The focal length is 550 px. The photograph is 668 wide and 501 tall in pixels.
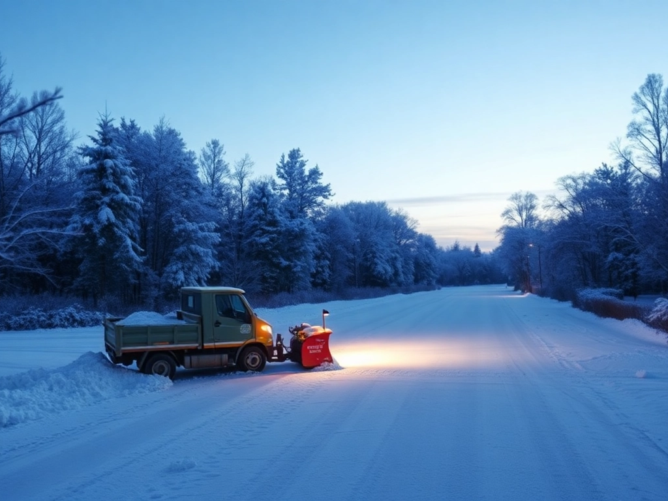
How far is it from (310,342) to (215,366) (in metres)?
2.44

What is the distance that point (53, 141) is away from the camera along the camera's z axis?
40297mm

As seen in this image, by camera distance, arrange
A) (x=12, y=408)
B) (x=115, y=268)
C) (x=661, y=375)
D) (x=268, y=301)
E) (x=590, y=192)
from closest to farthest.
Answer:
(x=12, y=408), (x=661, y=375), (x=115, y=268), (x=268, y=301), (x=590, y=192)

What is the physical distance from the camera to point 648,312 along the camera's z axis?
71.5 ft

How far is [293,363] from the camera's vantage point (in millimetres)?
15508

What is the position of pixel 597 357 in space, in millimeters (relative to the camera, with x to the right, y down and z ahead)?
(7321, 2971, 15523)

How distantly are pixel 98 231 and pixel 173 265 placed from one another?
7747mm

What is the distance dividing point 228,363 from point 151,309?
20055mm

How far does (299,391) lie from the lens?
11358mm

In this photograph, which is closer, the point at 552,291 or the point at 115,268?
the point at 115,268

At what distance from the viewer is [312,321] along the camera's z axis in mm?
31360

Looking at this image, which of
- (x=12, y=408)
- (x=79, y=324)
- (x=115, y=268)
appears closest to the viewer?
(x=12, y=408)

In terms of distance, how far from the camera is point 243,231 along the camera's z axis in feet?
176

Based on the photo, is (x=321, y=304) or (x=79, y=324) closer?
(x=79, y=324)

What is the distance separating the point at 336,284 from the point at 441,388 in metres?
56.2

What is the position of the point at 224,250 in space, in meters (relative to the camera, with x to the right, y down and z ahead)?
(-10.32, -0.03, 51.98)

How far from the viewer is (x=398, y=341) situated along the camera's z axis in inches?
820

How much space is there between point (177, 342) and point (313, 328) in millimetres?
3609

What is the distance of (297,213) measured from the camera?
191 feet

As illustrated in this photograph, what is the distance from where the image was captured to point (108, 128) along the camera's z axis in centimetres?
3461

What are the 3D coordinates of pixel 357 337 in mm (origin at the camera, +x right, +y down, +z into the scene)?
(954, 3534, 22469)

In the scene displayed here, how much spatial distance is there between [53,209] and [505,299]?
2337 inches

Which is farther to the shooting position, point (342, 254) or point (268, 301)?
point (342, 254)
